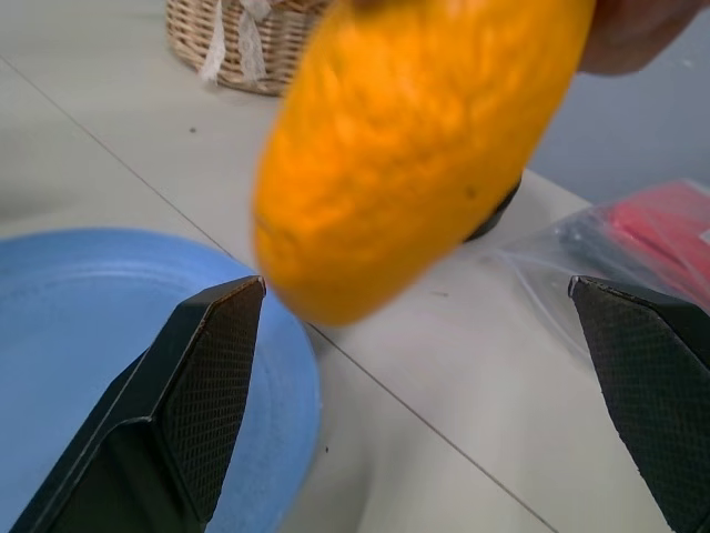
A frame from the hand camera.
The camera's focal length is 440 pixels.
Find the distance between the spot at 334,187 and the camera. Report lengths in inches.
3 inches.
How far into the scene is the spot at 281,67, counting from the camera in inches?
It's about 19 inches away.
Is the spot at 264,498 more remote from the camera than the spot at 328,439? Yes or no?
no
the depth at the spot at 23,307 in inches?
That's 8 inches.
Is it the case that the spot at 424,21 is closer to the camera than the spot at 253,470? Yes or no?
yes
